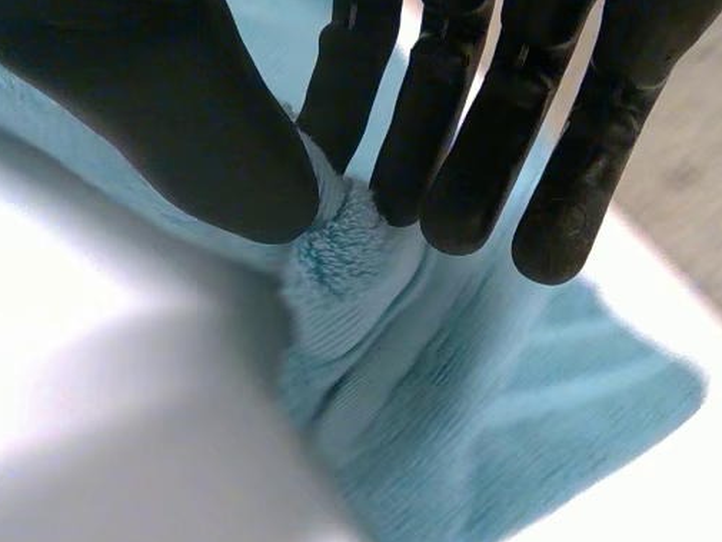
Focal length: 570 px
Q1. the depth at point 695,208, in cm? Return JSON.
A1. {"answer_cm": 57.1}

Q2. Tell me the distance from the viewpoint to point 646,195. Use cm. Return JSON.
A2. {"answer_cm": 59.8}

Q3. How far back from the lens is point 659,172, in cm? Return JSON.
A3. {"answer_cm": 58.6}

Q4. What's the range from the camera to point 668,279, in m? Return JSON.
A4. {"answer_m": 0.562}

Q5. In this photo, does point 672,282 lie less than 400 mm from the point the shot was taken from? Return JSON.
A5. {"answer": false}

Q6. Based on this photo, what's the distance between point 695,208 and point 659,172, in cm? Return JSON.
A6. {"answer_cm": 5.2}

